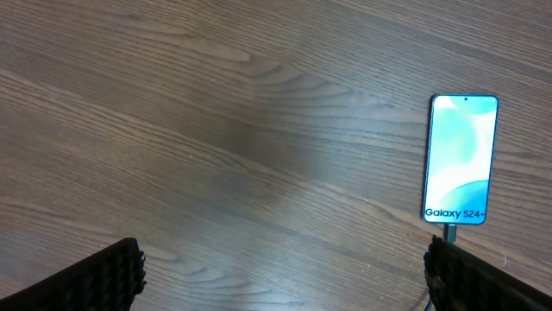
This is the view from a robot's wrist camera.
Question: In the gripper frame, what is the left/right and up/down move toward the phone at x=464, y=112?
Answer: You'd move 22.2 centimeters to the right and 2.6 centimeters down.

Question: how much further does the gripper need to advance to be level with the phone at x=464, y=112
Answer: About 24.7 centimeters.

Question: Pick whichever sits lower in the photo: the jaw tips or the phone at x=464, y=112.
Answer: In the photo, the jaw tips appear lower than the phone at x=464, y=112.

